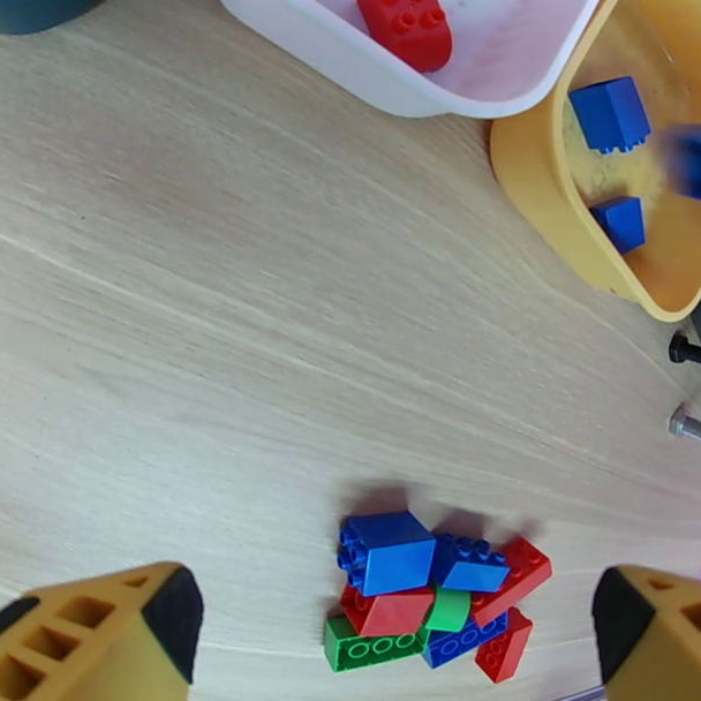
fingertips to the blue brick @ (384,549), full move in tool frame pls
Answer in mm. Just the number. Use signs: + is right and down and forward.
(-6, 101, 100)
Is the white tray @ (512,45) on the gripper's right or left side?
right
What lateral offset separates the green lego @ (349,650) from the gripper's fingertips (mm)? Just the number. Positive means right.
-28
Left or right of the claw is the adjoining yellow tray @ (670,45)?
right
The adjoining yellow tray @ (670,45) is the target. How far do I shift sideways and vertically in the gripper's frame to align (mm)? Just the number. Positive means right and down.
(216, -182)
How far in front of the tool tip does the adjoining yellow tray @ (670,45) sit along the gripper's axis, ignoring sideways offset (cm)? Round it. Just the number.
29
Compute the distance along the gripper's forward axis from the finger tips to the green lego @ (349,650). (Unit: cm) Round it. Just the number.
8
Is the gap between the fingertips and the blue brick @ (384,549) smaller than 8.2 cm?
No
